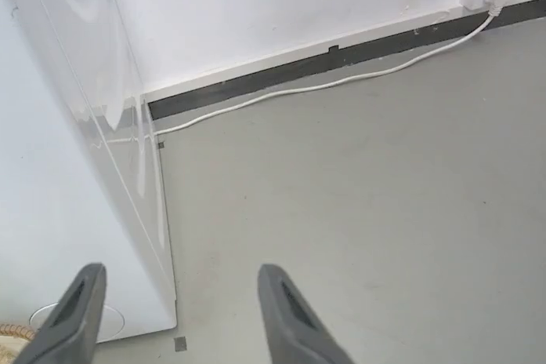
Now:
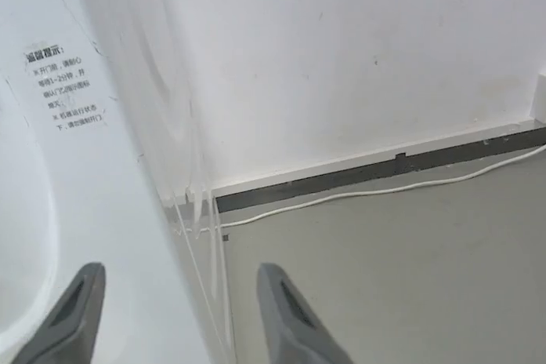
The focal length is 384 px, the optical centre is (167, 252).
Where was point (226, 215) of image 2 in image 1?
[161, 122]
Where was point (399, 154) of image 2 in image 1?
[332, 47]
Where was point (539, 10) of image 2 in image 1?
out of view
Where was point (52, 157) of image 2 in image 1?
out of view
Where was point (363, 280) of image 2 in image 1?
[294, 177]
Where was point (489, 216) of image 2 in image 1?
[414, 108]
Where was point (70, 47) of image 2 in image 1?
out of view
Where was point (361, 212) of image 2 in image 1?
[294, 110]
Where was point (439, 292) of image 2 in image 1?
[364, 183]
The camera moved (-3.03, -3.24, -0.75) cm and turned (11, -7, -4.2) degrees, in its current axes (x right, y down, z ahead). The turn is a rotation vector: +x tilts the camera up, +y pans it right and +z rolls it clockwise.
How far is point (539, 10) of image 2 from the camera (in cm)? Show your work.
In image 1: out of view, so can't triangulate
Depth by eye ≈ 60.8 cm
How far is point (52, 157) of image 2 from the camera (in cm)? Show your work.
In image 1: out of view, so can't triangulate
Depth by eye ≈ 24.8 cm
